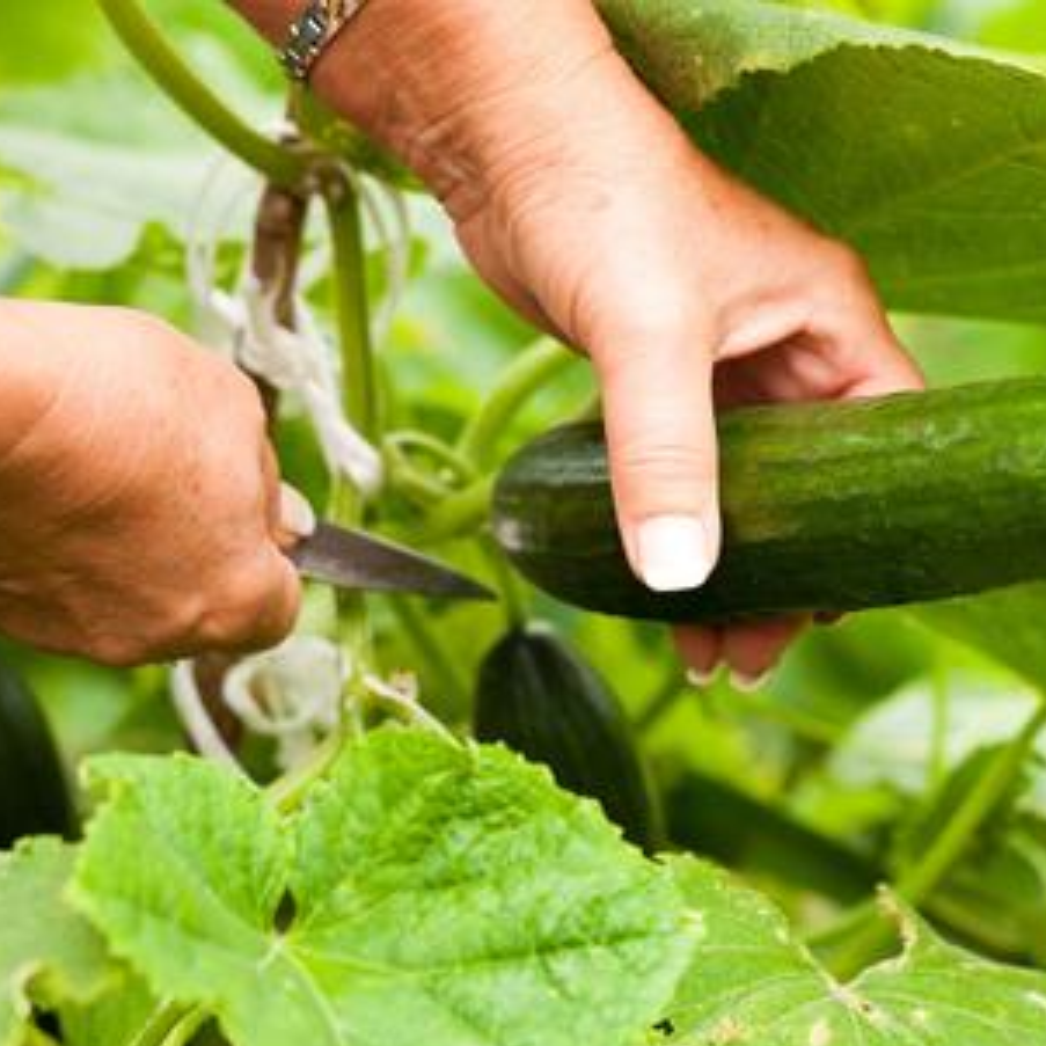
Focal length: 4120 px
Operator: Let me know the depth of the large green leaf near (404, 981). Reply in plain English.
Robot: The large green leaf near (404, 981) lies at roughly 27.9 inches from the camera.
